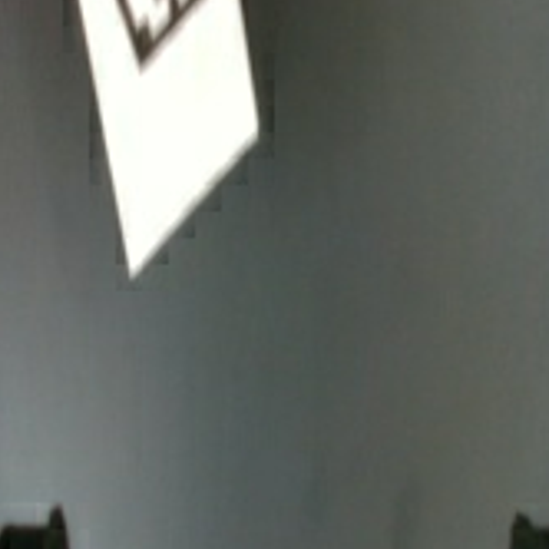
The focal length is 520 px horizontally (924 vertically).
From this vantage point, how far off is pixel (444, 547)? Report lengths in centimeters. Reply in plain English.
Relative to the camera, pixel (444, 547) sits at a depth of 17.1cm.

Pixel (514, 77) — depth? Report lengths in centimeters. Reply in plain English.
The camera is separated from pixel (514, 77) by 16.1cm.

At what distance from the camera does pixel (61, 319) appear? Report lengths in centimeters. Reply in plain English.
Pixel (61, 319) sits 15.5cm from the camera.

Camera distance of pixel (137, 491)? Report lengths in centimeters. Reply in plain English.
From the viewpoint of this photo, pixel (137, 491) is 16.1cm away.

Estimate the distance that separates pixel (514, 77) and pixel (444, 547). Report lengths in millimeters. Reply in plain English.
Measured point to point, pixel (514, 77) and pixel (444, 547) are 85mm apart.

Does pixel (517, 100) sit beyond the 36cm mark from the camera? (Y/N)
N

